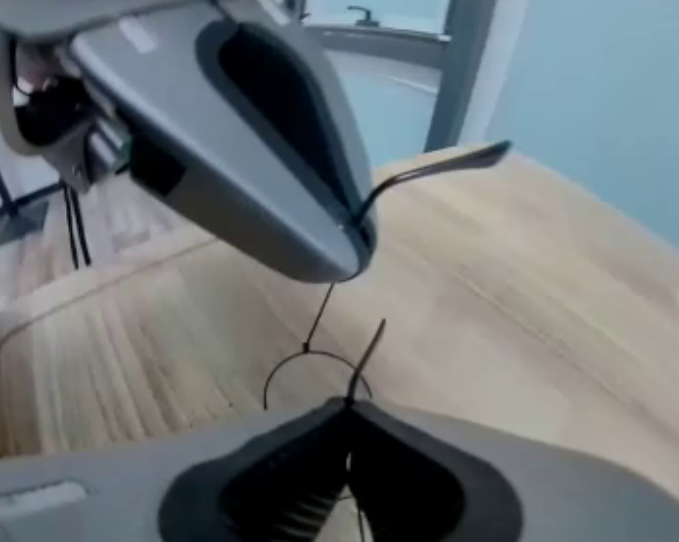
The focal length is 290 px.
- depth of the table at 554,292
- 21.7 centimetres
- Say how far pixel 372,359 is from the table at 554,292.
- 17.4 centimetres
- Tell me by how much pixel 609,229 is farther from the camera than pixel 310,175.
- 21.3 centimetres
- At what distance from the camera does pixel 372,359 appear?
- 16.6 centimetres
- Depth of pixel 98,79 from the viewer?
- 6.0 centimetres
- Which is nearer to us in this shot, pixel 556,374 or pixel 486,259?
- pixel 556,374
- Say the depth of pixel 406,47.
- 77.3 centimetres
